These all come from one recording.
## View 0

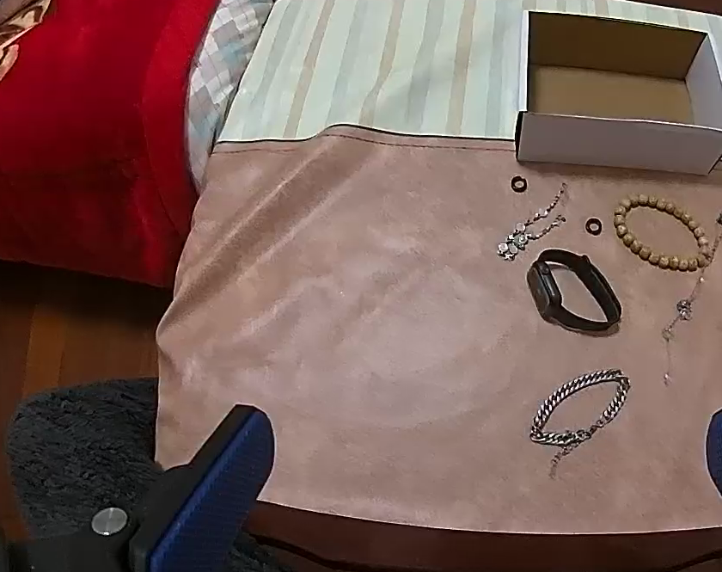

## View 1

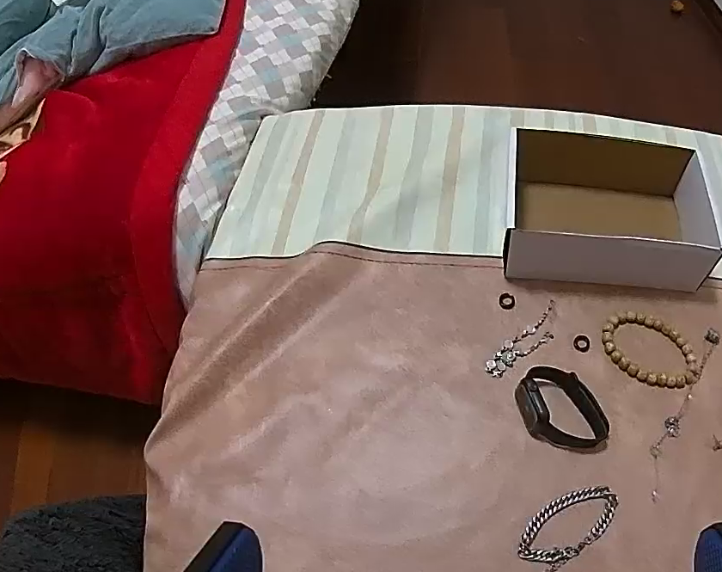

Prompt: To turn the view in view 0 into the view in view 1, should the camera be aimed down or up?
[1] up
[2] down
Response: 1

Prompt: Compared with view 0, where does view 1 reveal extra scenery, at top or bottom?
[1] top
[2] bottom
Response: 1

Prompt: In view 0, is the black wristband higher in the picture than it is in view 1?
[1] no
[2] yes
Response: 2

